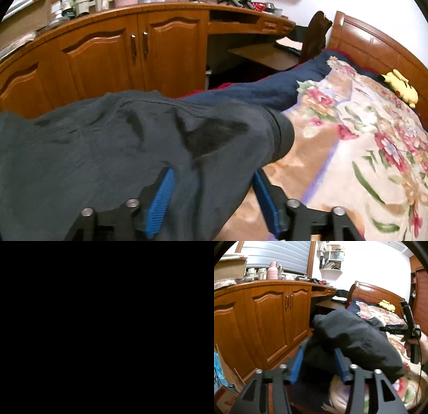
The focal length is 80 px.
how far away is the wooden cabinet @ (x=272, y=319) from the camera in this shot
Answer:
0.554 metres
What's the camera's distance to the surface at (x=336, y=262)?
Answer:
1.495 metres
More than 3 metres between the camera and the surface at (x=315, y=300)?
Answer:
No
